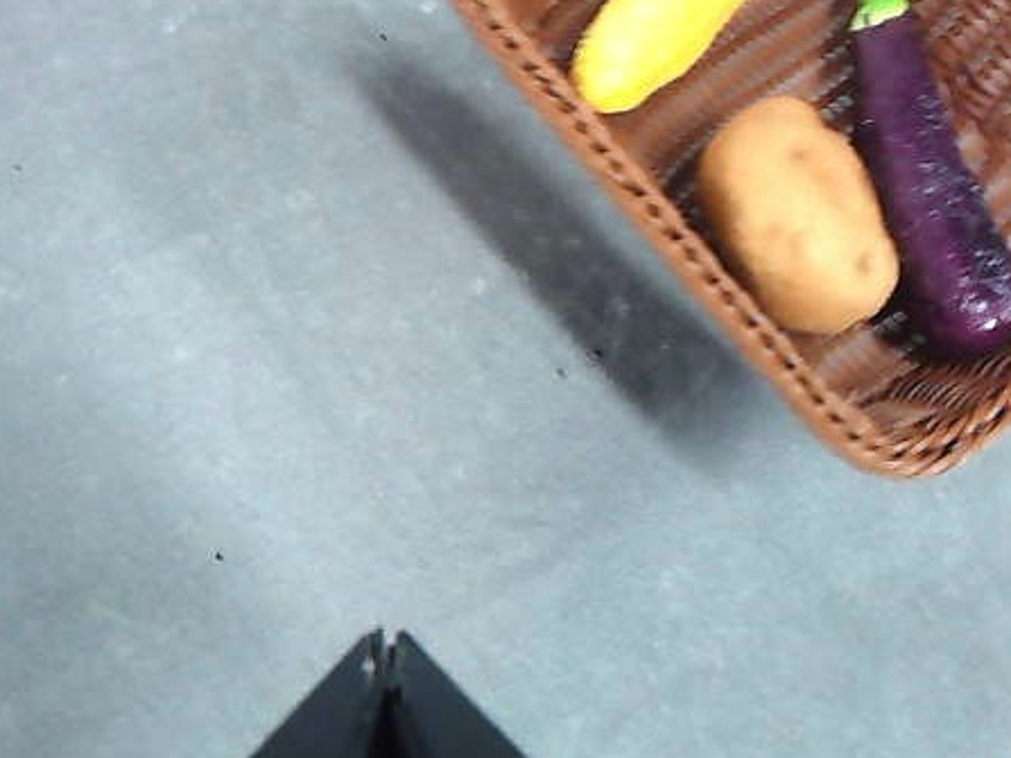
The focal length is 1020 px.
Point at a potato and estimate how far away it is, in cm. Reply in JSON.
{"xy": [788, 195], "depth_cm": 40.8}
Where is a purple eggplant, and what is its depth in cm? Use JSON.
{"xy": [960, 293], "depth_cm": 41.5}
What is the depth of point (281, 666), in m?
0.42
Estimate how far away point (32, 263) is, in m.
0.50
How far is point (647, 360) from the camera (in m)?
0.51
